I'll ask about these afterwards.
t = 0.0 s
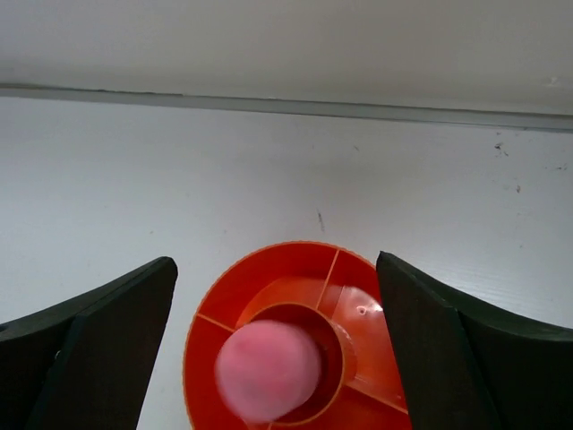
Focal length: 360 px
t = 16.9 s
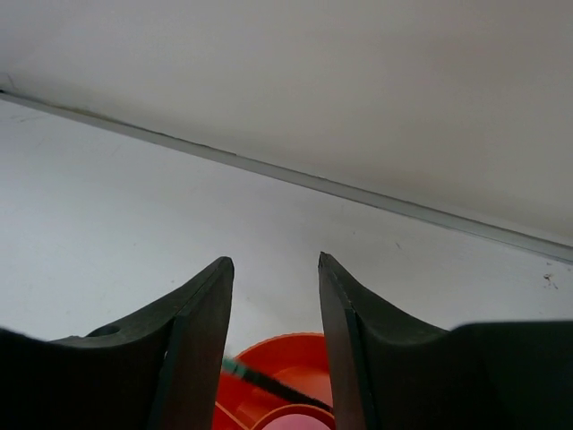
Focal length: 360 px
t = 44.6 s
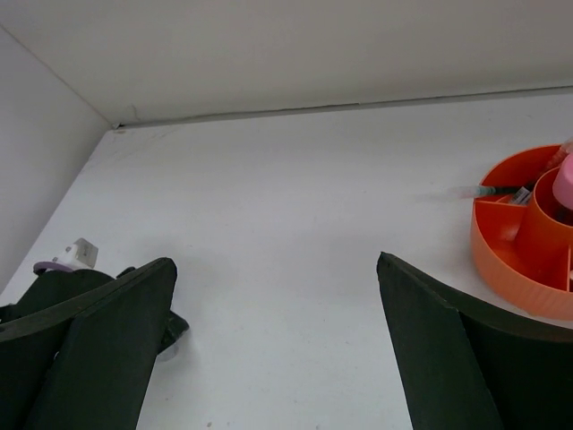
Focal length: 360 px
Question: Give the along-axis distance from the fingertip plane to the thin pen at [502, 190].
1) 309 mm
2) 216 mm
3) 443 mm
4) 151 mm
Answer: 4

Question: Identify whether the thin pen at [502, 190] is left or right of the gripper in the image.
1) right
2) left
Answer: 1

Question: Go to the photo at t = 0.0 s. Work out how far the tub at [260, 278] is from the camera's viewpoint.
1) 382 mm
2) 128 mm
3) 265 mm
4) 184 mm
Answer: 3

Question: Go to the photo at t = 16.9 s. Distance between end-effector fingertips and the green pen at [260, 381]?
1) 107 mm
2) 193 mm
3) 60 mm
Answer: 1

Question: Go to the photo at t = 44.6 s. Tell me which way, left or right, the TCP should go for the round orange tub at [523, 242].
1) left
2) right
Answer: 2

